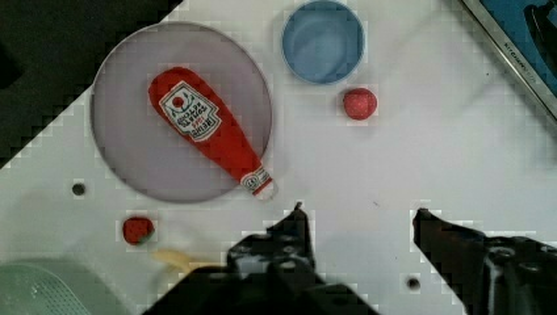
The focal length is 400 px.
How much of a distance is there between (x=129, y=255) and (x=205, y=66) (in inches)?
10.99

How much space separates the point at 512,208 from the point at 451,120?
0.153 meters

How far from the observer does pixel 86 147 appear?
1.821 ft

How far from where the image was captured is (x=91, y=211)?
0.556m

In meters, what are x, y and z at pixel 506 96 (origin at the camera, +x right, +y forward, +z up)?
(0.314, 0.577, 0.081)

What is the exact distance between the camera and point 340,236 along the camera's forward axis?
0.566 metres

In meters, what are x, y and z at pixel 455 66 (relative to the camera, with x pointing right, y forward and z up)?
(0.240, 0.573, 0.123)

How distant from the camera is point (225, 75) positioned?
550 millimetres

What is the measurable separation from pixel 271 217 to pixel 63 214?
11.14 inches

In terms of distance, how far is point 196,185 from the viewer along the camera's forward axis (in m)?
0.561

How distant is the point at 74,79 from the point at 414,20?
99.9cm

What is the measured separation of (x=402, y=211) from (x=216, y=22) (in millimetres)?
365

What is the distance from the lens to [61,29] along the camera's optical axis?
1164mm

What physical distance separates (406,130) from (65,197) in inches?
18.93

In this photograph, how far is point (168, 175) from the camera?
56.0cm

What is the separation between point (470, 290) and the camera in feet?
0.445

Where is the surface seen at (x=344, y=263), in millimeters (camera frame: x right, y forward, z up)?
(84, 566, -154)

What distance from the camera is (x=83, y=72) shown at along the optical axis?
3.862ft
